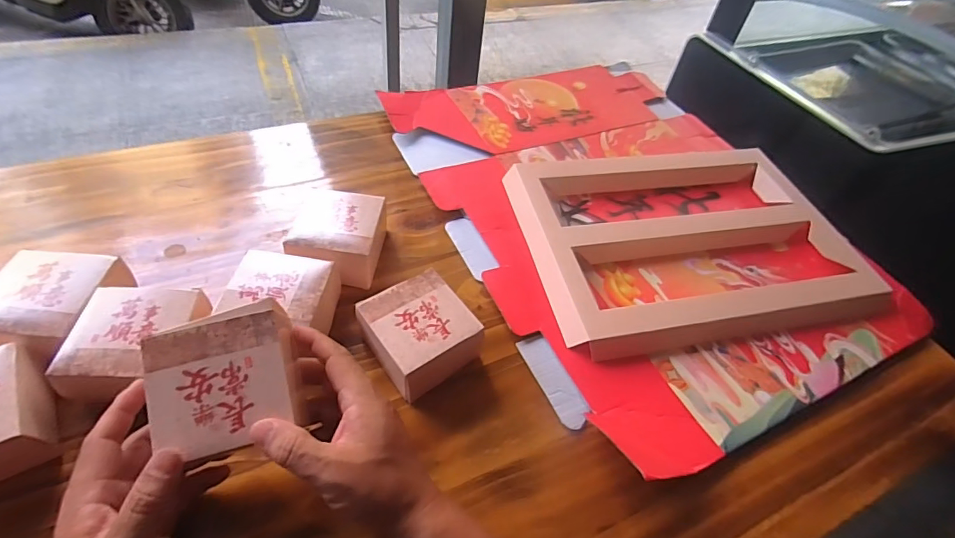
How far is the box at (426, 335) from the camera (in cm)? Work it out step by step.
Edge pixels: (392, 285), (452, 375)
Physical size ≈ 10.0 cm
Apparent size = √((452 - 392)² + (375 - 285)²) = 108 px
Focal length ≈ 460 px
Distance = focal length × physical size / apparent size = 460 × 10.0 / 108 = 42.6 cm
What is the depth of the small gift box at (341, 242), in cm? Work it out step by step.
Edge pixels: (283, 240), (384, 240)
Physical size ≈ 10.8 cm
Apparent size = 384 - 283 = 101 px
Distance = focal length × physical size / apparent size = 460 × 10.8 / 101 = 49.2 cm
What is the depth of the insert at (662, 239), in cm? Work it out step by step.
Edge pixels: (549, 305), (867, 261)
Physical size ≈ 39.9 cm
Apparent size = √((867 - 549)² + (305 - 261)²) = 321 px
Distance = focal length × physical size / apparent size = 460 × 39.9 / 321 = 57.2 cm
